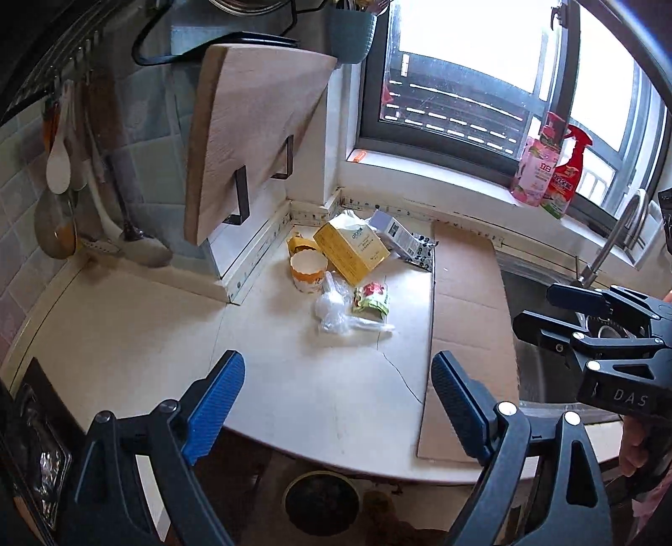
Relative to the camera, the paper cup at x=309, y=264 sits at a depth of 405 millimetres.
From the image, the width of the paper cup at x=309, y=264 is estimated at 52 millimetres.
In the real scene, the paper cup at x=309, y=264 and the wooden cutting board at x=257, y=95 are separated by 261 millimetres, point to point.
